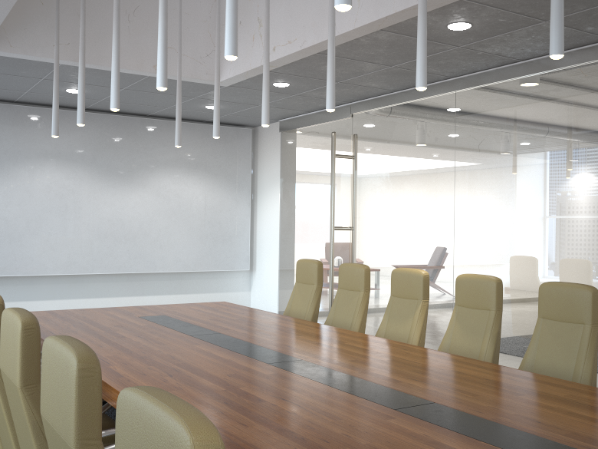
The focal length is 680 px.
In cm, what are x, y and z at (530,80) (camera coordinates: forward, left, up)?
(698, -239, 148)

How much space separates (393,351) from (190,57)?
15.7 ft

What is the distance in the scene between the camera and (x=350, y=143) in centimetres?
960

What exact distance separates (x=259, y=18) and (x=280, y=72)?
2.12 ft

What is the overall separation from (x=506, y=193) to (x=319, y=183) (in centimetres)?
359

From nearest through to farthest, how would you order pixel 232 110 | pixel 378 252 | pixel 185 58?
1. pixel 185 58
2. pixel 378 252
3. pixel 232 110

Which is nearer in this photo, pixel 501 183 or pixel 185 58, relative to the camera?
pixel 501 183

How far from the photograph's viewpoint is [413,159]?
27.8 ft

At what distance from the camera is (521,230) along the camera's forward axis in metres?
7.05

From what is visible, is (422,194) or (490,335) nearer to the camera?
(490,335)

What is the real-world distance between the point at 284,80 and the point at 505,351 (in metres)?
3.98

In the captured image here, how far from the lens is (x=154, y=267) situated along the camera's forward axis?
1095cm

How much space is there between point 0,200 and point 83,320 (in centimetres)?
453

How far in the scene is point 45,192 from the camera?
10.1m

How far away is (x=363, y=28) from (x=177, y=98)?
2600mm

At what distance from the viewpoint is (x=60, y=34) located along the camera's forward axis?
7.25m

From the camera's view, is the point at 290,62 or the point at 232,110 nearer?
the point at 290,62

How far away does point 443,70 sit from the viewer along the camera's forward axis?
7.52 meters

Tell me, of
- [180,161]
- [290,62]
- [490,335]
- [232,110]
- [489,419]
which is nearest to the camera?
[489,419]

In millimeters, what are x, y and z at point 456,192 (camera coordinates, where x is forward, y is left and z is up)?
(7845, -1822, 373)

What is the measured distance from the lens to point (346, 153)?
9691 mm

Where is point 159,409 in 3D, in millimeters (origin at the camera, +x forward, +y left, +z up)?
(1330, 271, -360)

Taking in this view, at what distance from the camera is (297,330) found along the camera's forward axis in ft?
18.5
